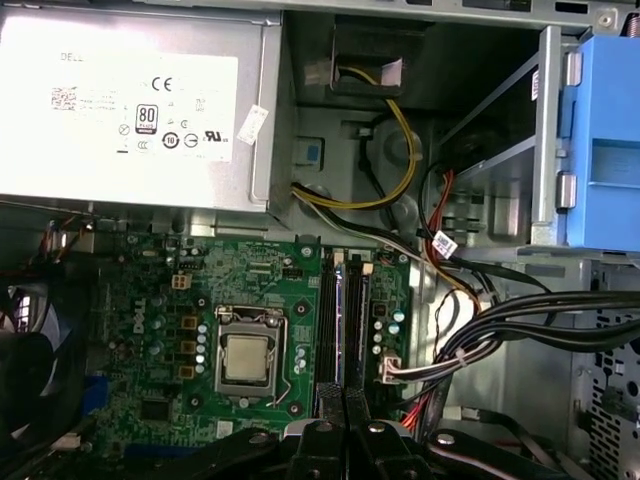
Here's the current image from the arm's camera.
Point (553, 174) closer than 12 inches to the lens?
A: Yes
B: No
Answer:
A
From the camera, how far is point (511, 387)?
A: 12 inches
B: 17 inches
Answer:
A
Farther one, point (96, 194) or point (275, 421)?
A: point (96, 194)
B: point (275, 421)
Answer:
B
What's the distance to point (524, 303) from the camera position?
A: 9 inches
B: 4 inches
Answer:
A
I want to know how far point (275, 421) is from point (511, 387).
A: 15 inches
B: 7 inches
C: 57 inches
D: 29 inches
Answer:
B
